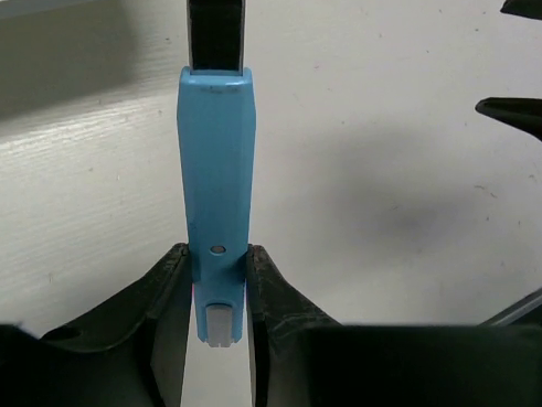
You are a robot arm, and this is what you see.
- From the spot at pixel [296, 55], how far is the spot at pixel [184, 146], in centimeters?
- around 28.4 cm
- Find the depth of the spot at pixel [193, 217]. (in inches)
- around 4.8 in
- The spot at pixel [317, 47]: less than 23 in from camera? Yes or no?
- yes
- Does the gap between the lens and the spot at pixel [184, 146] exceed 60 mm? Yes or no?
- yes
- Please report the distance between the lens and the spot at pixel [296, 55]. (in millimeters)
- around 364 mm
